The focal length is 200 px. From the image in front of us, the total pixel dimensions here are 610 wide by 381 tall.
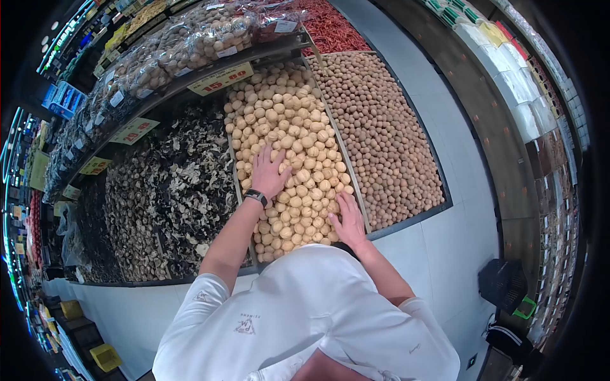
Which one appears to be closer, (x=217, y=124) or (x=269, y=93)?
(x=269, y=93)

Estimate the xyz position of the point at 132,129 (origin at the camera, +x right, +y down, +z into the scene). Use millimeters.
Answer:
(-655, -260, 533)

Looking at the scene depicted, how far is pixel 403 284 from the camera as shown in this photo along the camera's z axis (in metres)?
0.41

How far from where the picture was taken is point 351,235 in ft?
1.74

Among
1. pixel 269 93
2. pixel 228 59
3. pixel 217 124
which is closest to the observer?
pixel 228 59

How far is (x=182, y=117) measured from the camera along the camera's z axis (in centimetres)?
65.7

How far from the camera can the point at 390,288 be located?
41.5 centimetres

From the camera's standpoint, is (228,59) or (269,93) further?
(269,93)

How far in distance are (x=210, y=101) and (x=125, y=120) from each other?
387 millimetres

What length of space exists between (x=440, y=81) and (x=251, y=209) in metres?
2.39

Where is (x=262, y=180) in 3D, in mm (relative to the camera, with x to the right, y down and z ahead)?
(-100, -42, 556)

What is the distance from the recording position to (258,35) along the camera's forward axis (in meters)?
0.39

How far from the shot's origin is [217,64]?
1.540 feet

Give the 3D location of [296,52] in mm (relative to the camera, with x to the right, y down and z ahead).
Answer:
(-1, -608, 671)

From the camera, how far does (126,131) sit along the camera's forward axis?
0.52m

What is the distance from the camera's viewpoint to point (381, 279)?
1.450 feet

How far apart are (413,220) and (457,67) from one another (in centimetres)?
211.5

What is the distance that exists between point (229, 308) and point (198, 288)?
0.271ft

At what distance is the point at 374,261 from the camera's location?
1.558ft

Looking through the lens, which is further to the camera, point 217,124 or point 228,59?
point 217,124

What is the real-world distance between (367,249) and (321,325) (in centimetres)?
32.7

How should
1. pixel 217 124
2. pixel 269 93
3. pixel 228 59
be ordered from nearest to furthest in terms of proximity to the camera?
1. pixel 228 59
2. pixel 269 93
3. pixel 217 124

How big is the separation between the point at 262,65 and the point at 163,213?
2.361 feet
